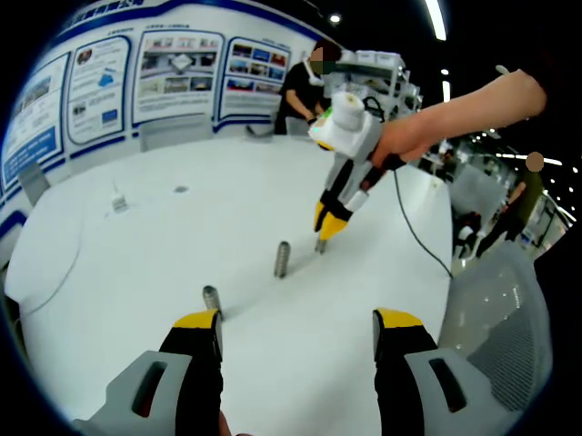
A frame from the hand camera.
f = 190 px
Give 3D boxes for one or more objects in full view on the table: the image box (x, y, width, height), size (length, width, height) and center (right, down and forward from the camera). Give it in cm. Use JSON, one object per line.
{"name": "silver metal bolt", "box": [275, 242, 16, 36], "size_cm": [1.6, 0.8, 5.6], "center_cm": [-1.2, 5.8, 24.3]}

